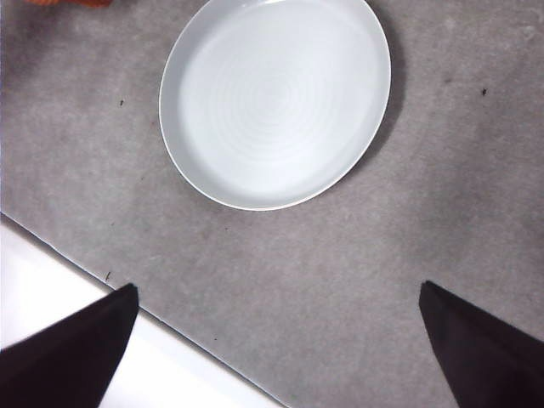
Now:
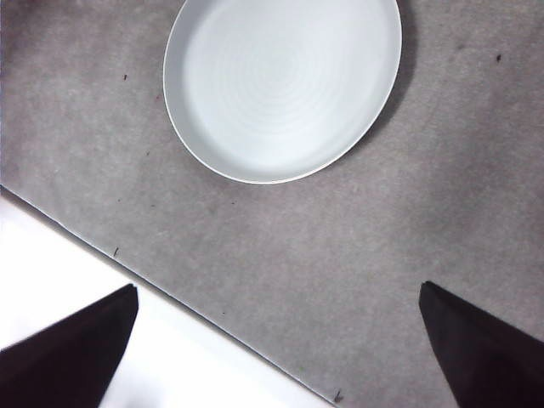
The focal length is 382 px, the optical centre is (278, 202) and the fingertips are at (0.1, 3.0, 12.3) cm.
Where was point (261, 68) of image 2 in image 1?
[256, 95]
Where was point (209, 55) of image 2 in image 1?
[205, 82]
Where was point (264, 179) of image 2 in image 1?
[258, 206]
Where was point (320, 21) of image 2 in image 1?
[312, 52]
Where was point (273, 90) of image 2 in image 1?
[266, 117]
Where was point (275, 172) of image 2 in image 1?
[269, 198]
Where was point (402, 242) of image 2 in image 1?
[393, 269]
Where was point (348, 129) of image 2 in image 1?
[341, 156]
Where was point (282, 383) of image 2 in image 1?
out of view
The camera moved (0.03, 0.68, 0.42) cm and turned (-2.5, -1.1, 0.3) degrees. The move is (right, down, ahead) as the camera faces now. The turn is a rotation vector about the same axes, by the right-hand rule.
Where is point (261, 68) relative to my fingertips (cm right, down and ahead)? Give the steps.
Same point in image 1: (256, 95)
Lens distortion: small
With the camera's turn undone = (256, 95) rotated by (2.5, 1.1, -0.3) degrees = (262, 77)
Parallax in y = 77 - 68 = 9 px, too small to triangulate
Depth ≈ 30.0 cm
Right of the camera = (x - centre x) × depth / focal length = (261 - 278) × 30.0 / 382 = -1.3 cm
Down from the camera = (y - centre y) × depth / focal length = (68 - 202) × 30.0 / 382 = -10.5 cm
From the fingertips = (right, down, depth) - fingertips = (-1.3, -10.5, 30.0) - (0.1, 3.0, 12.3) = (-1.4, -13.5, 17.7) cm
Would the fingertips close on that exact spot? no
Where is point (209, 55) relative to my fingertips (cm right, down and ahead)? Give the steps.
Same point in image 1: (205, 82)
Lens distortion: small, but the point shifts too little to triangulate reliably
Depth ≈ 31.5 cm
Right of the camera = (x - centre x) × depth / focal length = (209 - 278) × 31.5 / 382 = -5.7 cm
Down from the camera = (y - centre y) × depth / focal length = (55 - 202) × 31.5 / 382 = -12.1 cm
From the fingertips = (right, down, depth) - fingertips = (-5.7, -12.1, 31.5) - (0.1, 3.0, 12.3) = (-5.8, -15.1, 19.2) cm
Would the fingertips close on that exact spot? no
